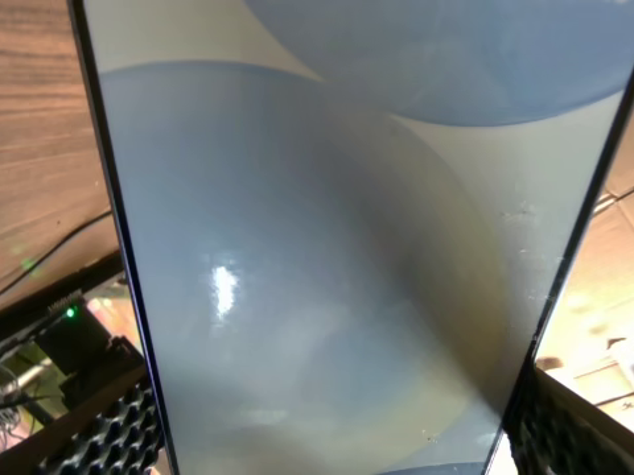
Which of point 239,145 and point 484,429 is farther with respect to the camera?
point 484,429

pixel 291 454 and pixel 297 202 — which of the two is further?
pixel 291 454

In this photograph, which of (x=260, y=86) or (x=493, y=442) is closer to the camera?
(x=260, y=86)

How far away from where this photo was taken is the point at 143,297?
0.077 m

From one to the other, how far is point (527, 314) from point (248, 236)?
0.173 ft

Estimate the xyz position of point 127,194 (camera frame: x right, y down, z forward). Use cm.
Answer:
(-3.0, -0.7, 6.8)

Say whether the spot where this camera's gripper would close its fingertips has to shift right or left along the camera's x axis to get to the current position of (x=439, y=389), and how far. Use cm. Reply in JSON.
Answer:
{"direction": "right", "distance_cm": 2.4}

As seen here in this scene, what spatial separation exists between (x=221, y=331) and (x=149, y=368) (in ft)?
0.058

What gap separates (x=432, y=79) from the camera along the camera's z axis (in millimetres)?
60

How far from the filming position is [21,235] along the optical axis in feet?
0.990

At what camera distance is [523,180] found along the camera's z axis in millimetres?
66

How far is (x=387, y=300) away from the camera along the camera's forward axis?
0.077 meters

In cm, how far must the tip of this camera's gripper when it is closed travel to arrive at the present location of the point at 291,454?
1.7

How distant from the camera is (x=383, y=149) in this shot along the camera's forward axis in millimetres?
65

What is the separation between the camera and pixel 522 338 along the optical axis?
0.081m

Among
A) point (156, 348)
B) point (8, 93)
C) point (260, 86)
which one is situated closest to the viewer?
point (260, 86)

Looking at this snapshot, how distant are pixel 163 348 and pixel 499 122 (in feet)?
0.232

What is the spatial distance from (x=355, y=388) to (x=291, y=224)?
0.128 feet

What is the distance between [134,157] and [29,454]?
43 mm

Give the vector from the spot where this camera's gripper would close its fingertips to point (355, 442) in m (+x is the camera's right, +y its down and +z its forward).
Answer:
(0.008, 0.012, 0.000)

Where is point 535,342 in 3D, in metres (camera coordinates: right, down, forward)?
(0.042, 0.020, 0.081)

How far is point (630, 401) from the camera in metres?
0.879

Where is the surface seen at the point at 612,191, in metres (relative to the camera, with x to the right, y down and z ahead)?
(0.531, -0.082, 0.754)

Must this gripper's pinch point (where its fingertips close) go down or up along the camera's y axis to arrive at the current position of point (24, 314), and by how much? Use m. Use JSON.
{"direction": "down", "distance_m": 0.046}

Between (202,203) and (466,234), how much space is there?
43 millimetres

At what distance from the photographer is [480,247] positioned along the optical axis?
0.072 meters

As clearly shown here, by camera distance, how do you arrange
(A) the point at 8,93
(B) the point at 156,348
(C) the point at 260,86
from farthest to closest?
(A) the point at 8,93, (B) the point at 156,348, (C) the point at 260,86
